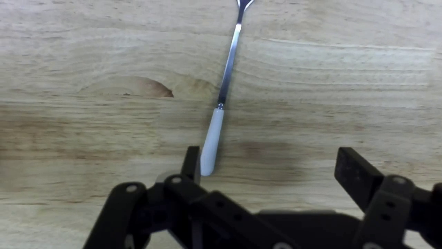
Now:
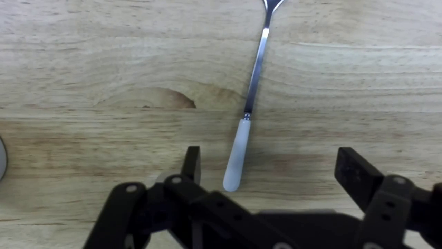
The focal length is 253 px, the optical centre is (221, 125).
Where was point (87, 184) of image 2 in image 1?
[70, 166]
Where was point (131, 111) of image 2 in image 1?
[112, 98]
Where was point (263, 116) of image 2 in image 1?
[236, 106]
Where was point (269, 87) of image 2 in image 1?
[242, 79]
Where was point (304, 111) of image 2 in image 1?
[273, 103]
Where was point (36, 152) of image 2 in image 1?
[21, 134]
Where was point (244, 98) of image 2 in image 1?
[218, 89]
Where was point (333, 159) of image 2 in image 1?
[300, 148]
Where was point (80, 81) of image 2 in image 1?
[64, 69]
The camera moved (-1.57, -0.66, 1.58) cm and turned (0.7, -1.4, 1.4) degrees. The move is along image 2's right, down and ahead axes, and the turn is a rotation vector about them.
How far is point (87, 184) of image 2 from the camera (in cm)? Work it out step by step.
Match in image 1: (70, 166)
Lens distortion: small
Without the rotation = (70, 166) rotated by (-0.7, 1.4, -1.4) degrees = (79, 172)
Disparity in y = 172 - 184 = -12 px
Pixels from centre = 172 - 125 = 47 px
Depth = (focal length * move down - pixels from centre * move ahead) / disparity = (253 * (-0.66) - 47 * 1.58) / (-12) = (-166.98 - 74.26) / (-12) = -241.24 / (-12) = 20.1 cm
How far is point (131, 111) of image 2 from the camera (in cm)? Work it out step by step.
Match in image 1: (112, 98)
Lens distortion: small
Without the rotation = (112, 98) rotated by (-0.7, 1.4, -1.4) degrees = (119, 104)
Disparity in x = 119 - 131 = -12 px
Pixels from centre = 119 - 221 = -102 px
Depth = (focal length * move right - pixels from centre * move ahead) / disparity = (253 * (-1.57) - (-102) * 1.58) / (-12) = (-397.21 - (-161.16)) / (-12) = -236.05 / (-12) = 19.7 cm
